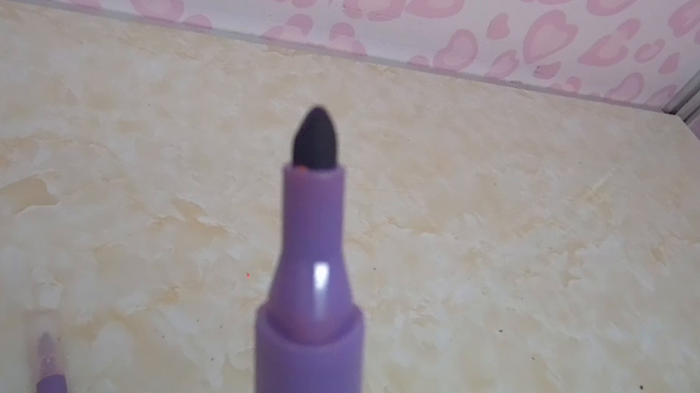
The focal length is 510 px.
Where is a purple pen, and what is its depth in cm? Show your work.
Location: (307, 318)
Opposite edges: (255, 366), (361, 369)
Apparent span = √((361 - 255)² + (369 - 366)²) = 106 px
Real span ≈ 1.4 cm
Depth = focal length · real span / apparent span = 510 · 1.4 / 106 = 6.7 cm
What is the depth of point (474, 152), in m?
0.552
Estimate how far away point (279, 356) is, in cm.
6.4
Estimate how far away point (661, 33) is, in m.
0.698
